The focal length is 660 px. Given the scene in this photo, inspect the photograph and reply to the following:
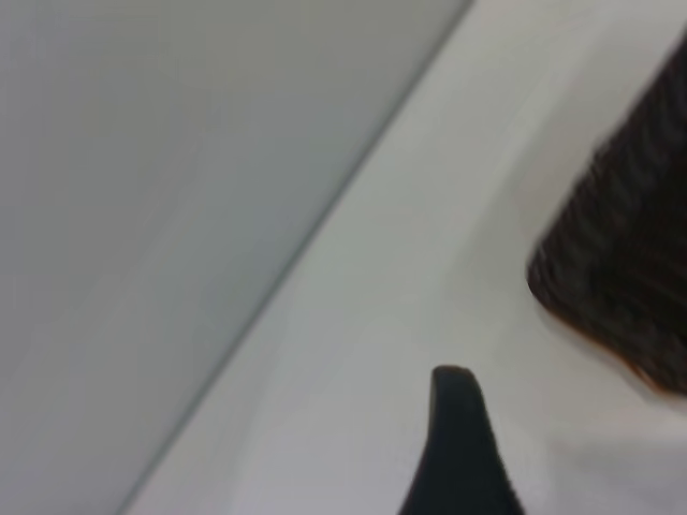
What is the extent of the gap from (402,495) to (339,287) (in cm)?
22.1

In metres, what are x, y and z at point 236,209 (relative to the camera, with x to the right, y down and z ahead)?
(-0.114, -0.056, 0.655)

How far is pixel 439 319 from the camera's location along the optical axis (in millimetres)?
658

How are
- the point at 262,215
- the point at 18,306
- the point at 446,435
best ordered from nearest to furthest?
1. the point at 446,435
2. the point at 18,306
3. the point at 262,215

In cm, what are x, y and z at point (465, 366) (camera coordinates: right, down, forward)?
(11.1, 9.8, 63.7)

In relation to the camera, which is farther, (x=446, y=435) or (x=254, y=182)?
(x=254, y=182)

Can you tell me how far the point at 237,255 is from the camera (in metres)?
0.69

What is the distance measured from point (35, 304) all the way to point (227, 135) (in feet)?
0.72

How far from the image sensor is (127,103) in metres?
0.52

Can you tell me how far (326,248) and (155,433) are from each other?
0.943 ft

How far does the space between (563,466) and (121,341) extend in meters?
0.43

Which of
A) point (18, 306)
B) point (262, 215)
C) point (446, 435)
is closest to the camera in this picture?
point (446, 435)

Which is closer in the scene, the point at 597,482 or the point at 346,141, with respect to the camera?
the point at 597,482

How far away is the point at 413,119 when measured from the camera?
72.2cm

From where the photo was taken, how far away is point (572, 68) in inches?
25.91

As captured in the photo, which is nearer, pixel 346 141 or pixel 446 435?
pixel 446 435

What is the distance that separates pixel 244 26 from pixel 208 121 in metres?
0.09

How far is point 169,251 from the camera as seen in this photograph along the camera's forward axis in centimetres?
62.5

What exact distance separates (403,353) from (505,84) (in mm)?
298

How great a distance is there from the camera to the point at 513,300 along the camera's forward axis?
632 mm

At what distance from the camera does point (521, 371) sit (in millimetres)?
615

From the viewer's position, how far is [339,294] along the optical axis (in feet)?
2.33

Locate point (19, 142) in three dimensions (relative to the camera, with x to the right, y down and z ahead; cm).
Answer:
(-24.0, -9.0, 48.2)
